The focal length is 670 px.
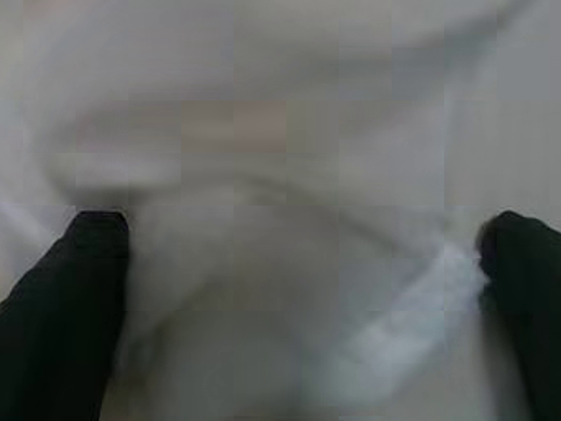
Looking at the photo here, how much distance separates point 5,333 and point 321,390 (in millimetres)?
45

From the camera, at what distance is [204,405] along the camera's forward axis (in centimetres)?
9.4

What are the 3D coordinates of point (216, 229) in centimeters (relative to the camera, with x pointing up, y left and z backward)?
(-0.3, 0.9, -9.6)

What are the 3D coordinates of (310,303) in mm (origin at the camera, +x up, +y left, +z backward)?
(-13, -4, -95)

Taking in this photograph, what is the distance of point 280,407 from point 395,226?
3.0 cm

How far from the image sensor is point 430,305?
0.099 metres

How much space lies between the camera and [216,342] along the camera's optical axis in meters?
0.094

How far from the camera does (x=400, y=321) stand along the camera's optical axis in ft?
0.323

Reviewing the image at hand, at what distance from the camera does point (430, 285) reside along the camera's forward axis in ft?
0.327

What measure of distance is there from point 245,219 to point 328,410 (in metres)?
0.029

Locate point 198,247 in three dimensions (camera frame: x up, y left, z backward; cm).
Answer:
(-0.5, 1.2, -9.5)

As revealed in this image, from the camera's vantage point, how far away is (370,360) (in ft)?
0.318

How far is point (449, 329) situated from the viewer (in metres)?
0.101

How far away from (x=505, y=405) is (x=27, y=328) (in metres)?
0.069

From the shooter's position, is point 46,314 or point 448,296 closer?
point 46,314

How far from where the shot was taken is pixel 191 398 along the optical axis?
0.094 metres

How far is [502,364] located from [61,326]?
0.064 m

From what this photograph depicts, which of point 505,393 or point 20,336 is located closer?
point 20,336

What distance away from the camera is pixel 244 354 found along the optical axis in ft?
0.310

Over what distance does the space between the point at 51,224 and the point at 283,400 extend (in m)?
0.042

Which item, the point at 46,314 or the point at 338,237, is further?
the point at 338,237
